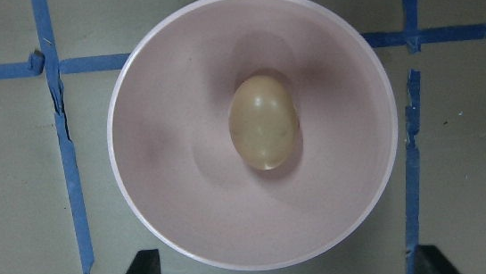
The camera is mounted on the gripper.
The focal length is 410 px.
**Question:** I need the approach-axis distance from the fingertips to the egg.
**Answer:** In the gripper's forward direction, the gap from the tips to the egg measures 8.7 centimeters.

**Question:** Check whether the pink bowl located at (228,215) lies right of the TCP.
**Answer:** no

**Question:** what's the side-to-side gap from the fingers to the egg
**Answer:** The off-center distance of the egg from the gripper centerline is 0.6 centimeters to the left.

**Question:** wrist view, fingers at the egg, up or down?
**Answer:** Aiming the end effector at the egg requires, in the camera image, a move up.

